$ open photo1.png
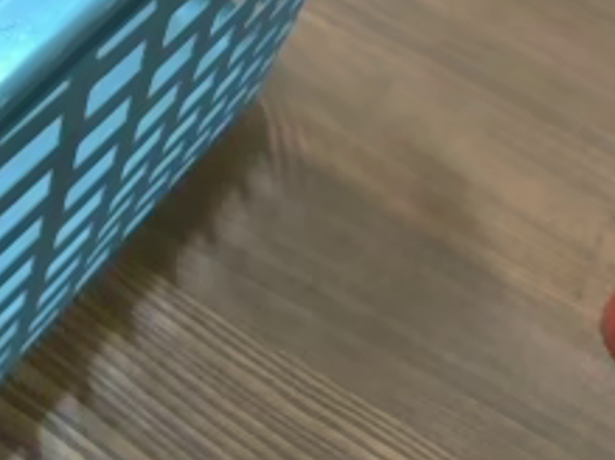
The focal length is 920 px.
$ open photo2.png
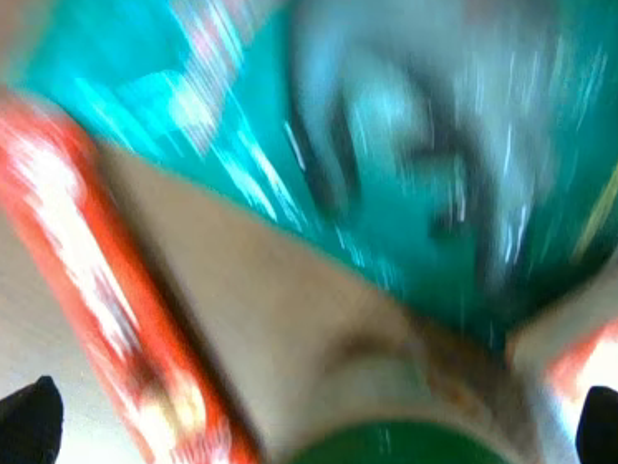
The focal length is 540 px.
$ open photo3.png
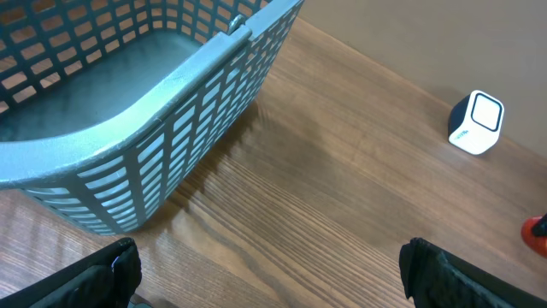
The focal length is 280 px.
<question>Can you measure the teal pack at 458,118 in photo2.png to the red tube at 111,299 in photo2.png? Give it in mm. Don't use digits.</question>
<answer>one hundred twenty millimetres</answer>
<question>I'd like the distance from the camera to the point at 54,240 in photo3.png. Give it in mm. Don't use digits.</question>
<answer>three hundred thirty-two millimetres</answer>
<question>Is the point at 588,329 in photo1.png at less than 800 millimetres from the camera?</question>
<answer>yes</answer>
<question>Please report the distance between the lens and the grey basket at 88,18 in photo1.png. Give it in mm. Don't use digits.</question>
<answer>one hundred fifty-eight millimetres</answer>
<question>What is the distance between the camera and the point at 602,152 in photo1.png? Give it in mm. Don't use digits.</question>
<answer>six hundred fifteen millimetres</answer>
